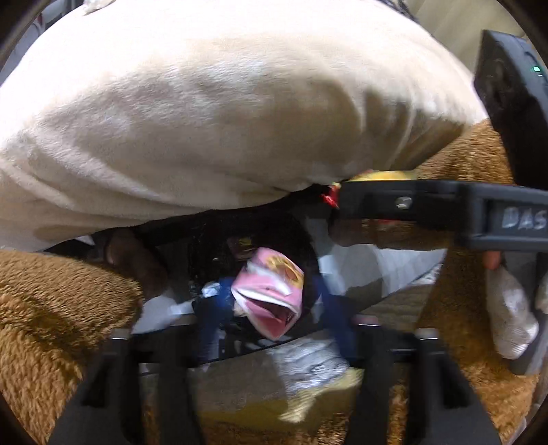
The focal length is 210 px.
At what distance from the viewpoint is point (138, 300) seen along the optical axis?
22.8 cm

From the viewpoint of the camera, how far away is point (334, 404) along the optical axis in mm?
163

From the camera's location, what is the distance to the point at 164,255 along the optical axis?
45.3cm

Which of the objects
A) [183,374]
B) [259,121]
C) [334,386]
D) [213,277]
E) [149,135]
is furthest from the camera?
[213,277]

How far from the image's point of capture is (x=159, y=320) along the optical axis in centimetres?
42.7

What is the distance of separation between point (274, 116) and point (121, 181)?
0.108 meters

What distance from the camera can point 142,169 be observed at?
4.38 inches

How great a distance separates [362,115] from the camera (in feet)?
0.451

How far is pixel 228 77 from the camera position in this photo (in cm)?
8.6

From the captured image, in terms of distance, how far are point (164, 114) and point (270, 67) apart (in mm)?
62

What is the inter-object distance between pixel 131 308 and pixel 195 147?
20.5cm

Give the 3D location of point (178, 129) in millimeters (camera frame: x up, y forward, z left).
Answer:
(55, 99, 53)

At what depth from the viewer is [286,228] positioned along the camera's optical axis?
45.4 cm

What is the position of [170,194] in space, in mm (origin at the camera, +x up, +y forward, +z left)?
(26, 145, 80)

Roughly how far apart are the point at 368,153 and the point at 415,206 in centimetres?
15.3

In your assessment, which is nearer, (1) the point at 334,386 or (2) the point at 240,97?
(2) the point at 240,97

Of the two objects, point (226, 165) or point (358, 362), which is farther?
point (226, 165)
